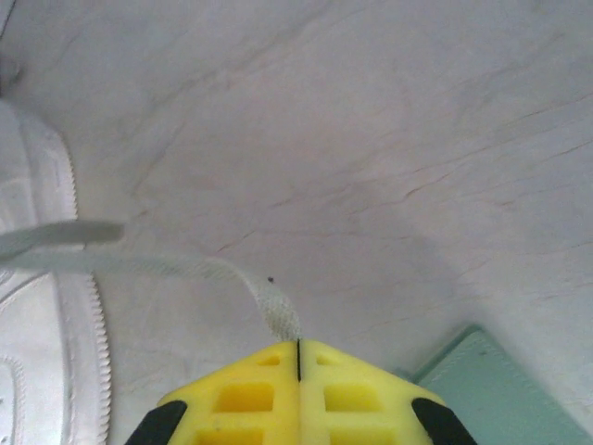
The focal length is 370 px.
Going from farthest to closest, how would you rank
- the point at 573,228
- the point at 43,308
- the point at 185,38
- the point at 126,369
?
the point at 185,38 → the point at 126,369 → the point at 43,308 → the point at 573,228

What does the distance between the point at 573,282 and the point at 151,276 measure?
0.24 metres

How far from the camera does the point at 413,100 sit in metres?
0.22

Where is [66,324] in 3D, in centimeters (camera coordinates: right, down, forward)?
(-13.6, 6.1, 21.6)

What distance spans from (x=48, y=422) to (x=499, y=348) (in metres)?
0.23

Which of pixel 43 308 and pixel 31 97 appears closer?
pixel 43 308

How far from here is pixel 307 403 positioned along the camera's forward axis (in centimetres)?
6.3

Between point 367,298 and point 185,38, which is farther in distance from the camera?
point 185,38

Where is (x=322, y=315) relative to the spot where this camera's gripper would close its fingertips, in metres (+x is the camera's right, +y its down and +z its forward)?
(0.016, 0.017, 0.115)

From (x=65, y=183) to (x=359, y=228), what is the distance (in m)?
0.22

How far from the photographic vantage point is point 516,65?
0.21 metres

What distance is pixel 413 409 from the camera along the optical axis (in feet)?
0.20

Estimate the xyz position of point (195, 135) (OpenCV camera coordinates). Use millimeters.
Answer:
(-67, -61, 252)

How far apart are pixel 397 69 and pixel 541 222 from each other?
12.1 cm

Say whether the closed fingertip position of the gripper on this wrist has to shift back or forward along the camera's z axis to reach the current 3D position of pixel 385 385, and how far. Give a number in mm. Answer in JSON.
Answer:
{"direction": "back", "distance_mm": 24}

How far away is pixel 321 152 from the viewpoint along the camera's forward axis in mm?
227

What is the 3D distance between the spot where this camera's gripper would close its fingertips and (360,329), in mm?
116

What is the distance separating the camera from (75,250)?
0.25 meters

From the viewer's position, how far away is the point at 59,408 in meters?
0.20

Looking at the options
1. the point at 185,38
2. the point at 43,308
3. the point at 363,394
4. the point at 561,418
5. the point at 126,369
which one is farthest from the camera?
the point at 185,38

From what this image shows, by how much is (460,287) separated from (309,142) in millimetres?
122

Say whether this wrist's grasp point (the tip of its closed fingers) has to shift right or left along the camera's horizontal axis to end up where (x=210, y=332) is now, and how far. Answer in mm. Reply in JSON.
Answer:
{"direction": "left", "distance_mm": 51}

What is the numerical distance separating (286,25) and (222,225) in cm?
14.6

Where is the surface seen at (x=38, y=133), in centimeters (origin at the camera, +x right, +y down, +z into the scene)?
(-19.4, -6.9, 27.6)

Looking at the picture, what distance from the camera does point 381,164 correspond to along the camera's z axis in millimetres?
216

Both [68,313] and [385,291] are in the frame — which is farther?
[68,313]

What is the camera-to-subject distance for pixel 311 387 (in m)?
0.07
